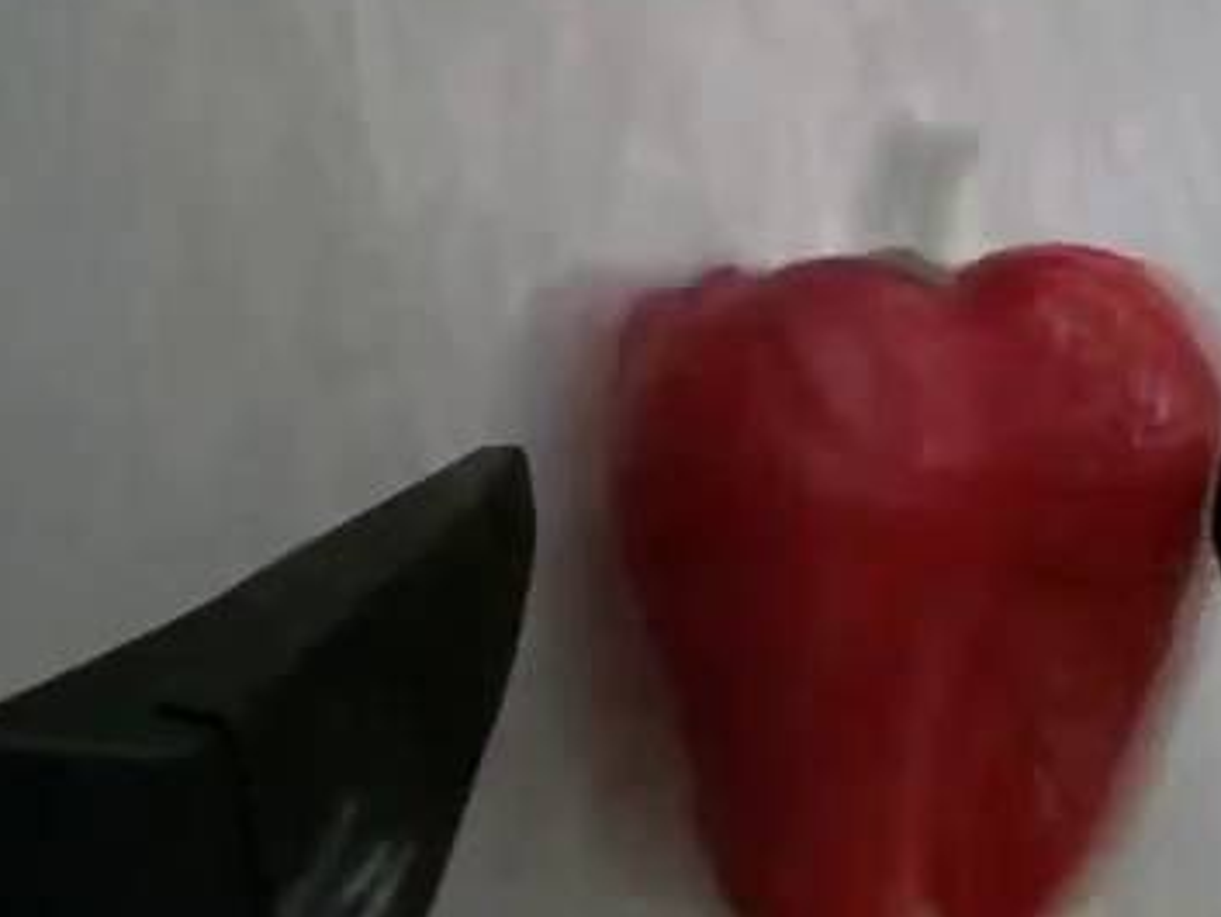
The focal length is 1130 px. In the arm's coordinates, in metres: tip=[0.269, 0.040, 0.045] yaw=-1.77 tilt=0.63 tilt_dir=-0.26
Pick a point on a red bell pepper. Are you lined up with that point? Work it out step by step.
Red bell pepper: pixel (914, 558)
Going straight down, the gripper lands at: (871, 501)
Error right in the image ~ 0.004 m
Error up in the image ~ -0.005 m
Image right, in the arm's axes = (cos(yaw), sin(yaw)) = (cos(-1.77), sin(-1.77)) = (-0.198, -0.980)
Image up, in the arm's axes = (-sin(yaw), cos(yaw)) = (0.980, -0.198)
Move = error right * image right + error up * image up = 0.004 * (-0.198, -0.980) + (-0.005) * (0.980, -0.198) = (-0.006, -0.003) m
Target = tip + move = (0.269, 0.040) + (-0.006, -0.003) = (0.263, 0.037) m
Distance to move = sqrt((-0.006)**2 + (-0.003)**2) = 0.007 m
Lined up (within 0.02 m)? 0.007 < 0.02, so yes
